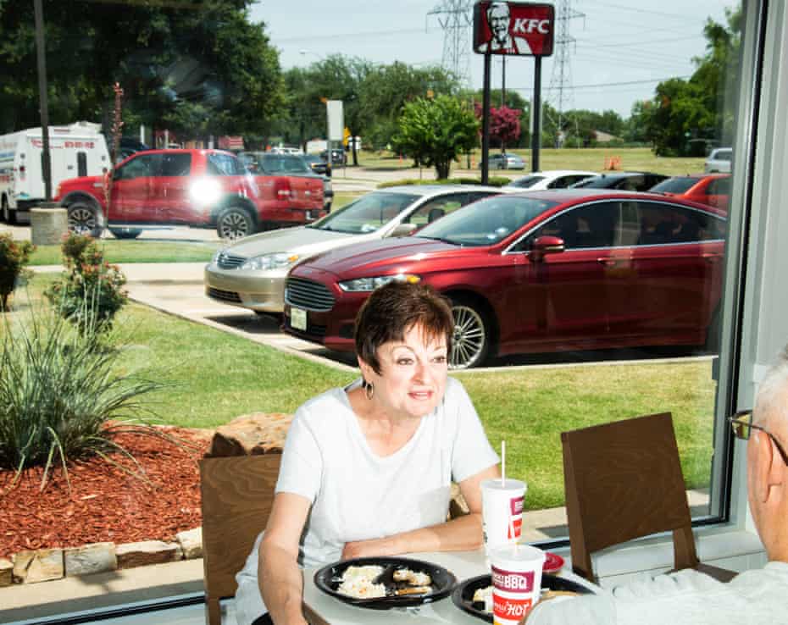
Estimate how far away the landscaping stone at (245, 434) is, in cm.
391.8
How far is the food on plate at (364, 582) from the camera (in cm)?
191.5
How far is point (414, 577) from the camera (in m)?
1.950
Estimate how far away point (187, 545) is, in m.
3.678
